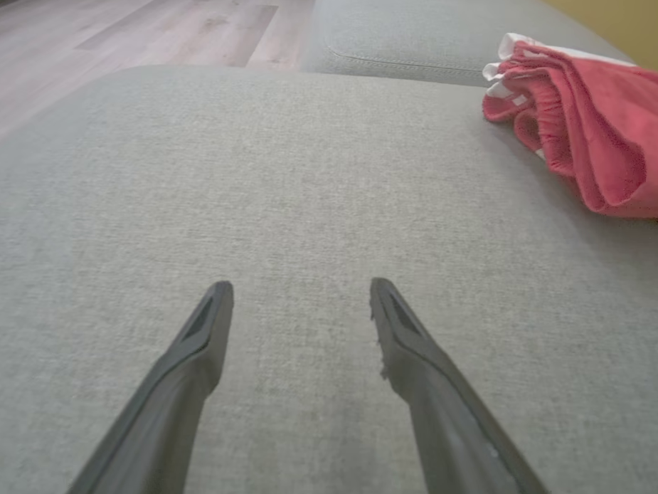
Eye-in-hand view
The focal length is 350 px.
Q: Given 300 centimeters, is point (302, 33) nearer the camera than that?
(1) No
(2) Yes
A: 2
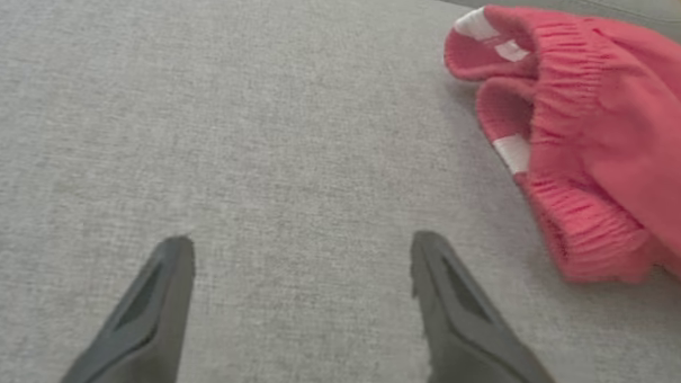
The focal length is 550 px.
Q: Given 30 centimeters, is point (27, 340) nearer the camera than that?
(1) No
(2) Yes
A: 2
